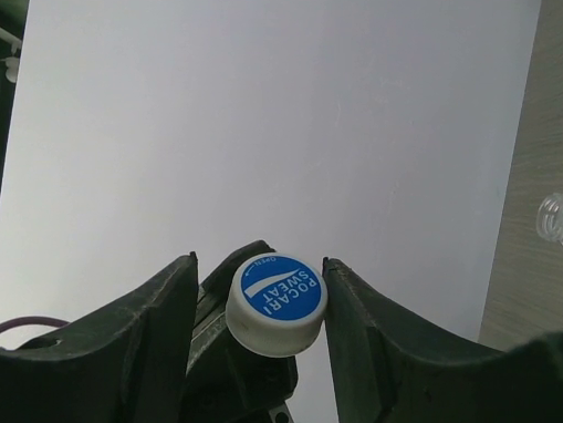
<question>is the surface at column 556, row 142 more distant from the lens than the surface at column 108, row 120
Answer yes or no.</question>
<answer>no</answer>
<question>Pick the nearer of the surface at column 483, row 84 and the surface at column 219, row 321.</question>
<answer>surface at column 219, row 321</answer>
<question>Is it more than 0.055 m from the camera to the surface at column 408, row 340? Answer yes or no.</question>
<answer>yes</answer>
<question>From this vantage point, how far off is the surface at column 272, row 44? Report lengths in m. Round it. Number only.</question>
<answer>0.81</answer>
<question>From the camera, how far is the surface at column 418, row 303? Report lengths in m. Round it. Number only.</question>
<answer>0.82</answer>
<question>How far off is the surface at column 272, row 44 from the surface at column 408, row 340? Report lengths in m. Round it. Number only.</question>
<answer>0.81</answer>
